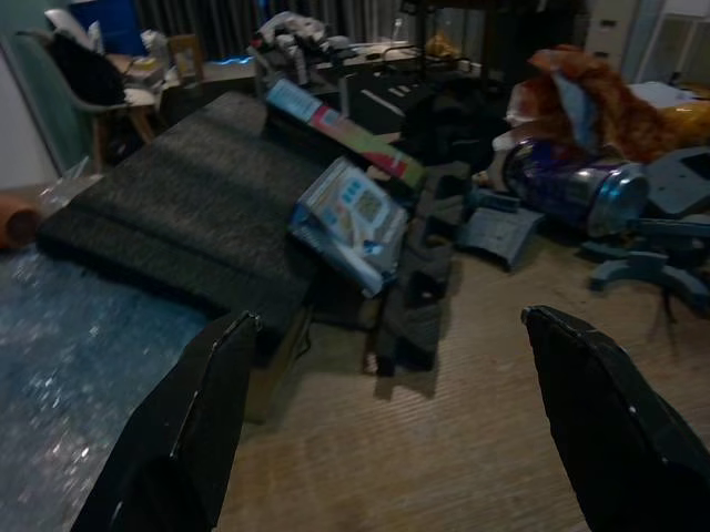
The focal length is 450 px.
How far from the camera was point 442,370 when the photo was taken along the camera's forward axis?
0.256 meters

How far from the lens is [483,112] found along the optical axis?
0.419 meters

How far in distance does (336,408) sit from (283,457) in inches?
1.46

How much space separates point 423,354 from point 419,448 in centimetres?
5.3

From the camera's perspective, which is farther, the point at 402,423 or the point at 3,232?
the point at 3,232

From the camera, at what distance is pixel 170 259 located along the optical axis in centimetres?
24.1

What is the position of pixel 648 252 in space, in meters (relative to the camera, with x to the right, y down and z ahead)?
(0.210, -0.008, 0.325)

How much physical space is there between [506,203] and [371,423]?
226 millimetres

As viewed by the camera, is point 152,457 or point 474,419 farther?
point 474,419

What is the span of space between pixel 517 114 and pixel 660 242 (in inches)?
6.65

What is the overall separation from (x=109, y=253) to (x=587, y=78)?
375 mm

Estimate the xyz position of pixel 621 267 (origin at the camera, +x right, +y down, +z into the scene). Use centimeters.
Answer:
(18.4, 0.3, 31.4)

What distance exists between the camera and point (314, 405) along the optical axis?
24.0 cm

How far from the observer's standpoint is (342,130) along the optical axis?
374 millimetres

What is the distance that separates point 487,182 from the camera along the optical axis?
416 millimetres

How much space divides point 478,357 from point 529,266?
0.109 meters

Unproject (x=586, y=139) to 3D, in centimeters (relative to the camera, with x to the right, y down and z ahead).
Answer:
(18.9, -10.3, 37.2)

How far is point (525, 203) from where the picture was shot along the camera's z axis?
382mm

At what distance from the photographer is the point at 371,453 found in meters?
0.213

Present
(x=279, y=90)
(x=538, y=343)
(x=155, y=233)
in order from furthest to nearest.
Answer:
(x=279, y=90) → (x=155, y=233) → (x=538, y=343)

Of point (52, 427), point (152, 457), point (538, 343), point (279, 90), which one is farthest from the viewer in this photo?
point (279, 90)

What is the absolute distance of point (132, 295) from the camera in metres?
0.241

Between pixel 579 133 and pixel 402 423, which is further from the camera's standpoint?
pixel 579 133
